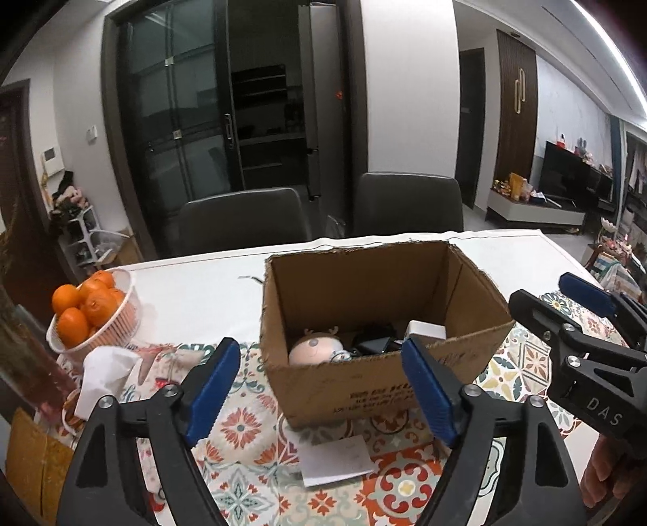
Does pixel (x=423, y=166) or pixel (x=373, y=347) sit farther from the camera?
pixel (x=423, y=166)
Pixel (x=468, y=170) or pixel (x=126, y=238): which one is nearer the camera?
pixel (x=126, y=238)
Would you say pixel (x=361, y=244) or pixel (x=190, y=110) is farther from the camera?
pixel (x=190, y=110)
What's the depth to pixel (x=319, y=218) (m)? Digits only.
1.70
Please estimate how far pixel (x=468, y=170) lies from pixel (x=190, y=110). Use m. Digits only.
3.05
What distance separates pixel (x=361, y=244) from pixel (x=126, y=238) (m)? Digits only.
1.54
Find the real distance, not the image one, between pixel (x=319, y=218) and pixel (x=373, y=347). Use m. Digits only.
1.48
